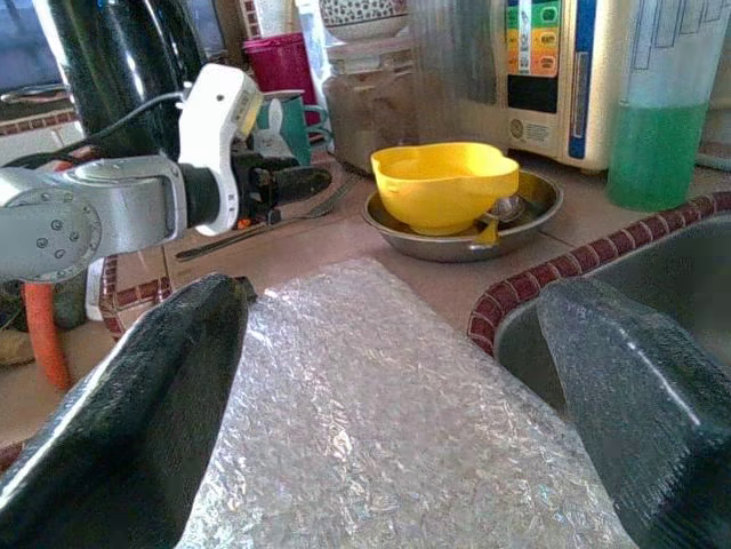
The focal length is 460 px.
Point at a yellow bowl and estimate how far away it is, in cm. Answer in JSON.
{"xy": [435, 188], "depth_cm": 35.2}
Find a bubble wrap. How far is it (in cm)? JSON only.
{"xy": [374, 431], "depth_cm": 20.4}
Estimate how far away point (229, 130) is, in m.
0.34
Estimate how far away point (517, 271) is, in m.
0.33
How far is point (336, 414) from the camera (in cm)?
21.7
